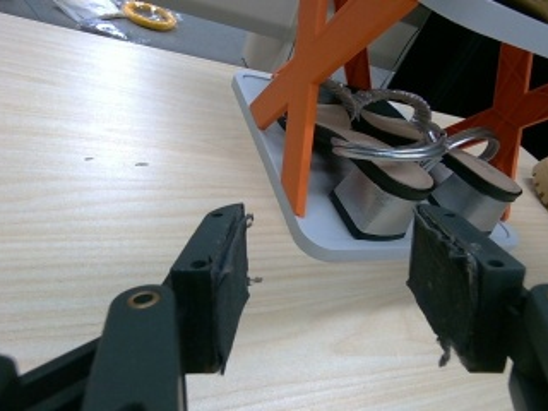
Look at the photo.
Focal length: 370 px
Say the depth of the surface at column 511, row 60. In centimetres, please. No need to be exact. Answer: about 34 cm
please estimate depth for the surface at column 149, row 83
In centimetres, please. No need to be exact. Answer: about 35 cm
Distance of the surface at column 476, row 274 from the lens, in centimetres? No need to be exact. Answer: about 7 cm
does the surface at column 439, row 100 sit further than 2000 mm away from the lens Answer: nope
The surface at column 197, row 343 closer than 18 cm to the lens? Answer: yep
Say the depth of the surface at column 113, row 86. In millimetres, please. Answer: about 328 mm
